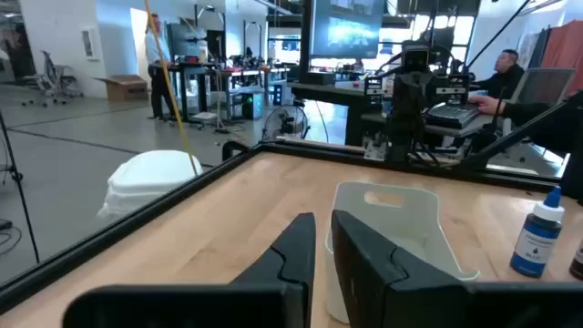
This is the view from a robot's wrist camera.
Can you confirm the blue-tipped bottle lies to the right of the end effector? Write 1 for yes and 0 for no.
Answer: 1
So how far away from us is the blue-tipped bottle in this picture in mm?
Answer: 355
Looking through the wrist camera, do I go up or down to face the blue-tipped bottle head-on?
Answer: down
